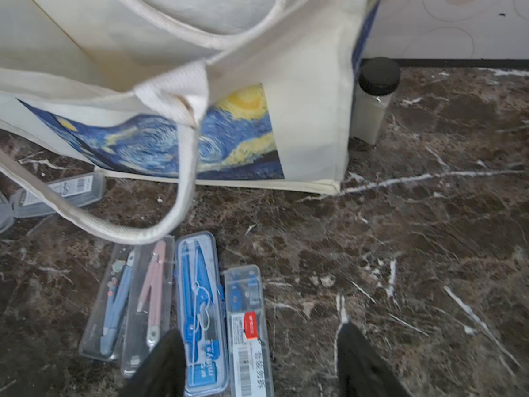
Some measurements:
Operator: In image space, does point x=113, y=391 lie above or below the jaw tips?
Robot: below
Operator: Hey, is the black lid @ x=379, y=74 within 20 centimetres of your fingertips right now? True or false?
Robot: false
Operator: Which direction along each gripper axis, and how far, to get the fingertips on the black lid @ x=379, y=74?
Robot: 12.8 centimetres right / 3.2 centimetres up / 27.2 centimetres forward
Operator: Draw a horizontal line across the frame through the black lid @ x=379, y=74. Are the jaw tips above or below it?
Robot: below
